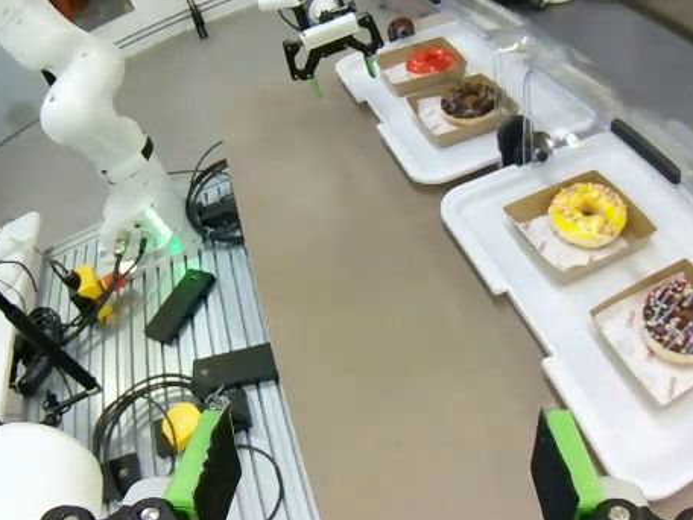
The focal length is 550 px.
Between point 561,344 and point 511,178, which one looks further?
point 511,178

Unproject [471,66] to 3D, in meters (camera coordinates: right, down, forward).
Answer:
(0.228, -0.356, 0.949)

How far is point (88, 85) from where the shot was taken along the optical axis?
2.664ft

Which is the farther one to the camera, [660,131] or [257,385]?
[257,385]

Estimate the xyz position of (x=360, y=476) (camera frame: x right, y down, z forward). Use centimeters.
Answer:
(1.4, 21.1, 50.8)

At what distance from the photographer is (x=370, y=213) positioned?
757 mm

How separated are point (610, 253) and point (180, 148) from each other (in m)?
2.54

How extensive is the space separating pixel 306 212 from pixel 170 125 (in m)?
2.48

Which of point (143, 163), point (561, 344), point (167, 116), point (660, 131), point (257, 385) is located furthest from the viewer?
point (167, 116)

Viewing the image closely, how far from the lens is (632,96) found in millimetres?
493

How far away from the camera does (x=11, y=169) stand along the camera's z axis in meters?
3.41

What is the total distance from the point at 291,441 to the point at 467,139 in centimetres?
50.6

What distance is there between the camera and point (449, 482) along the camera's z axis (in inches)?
18.96

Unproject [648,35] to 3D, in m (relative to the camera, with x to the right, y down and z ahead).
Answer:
(1.652, -1.241, 2.541)

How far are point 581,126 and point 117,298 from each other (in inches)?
34.05

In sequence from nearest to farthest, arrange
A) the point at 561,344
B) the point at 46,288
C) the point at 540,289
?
the point at 561,344 < the point at 540,289 < the point at 46,288

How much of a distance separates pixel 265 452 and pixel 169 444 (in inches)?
5.77

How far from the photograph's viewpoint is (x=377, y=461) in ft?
1.69

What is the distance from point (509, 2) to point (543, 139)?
2748mm

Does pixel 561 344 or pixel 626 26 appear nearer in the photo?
pixel 561 344

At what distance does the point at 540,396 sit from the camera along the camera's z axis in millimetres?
515

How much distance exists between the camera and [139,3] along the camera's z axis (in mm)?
3737

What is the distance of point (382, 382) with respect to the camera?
1.885ft
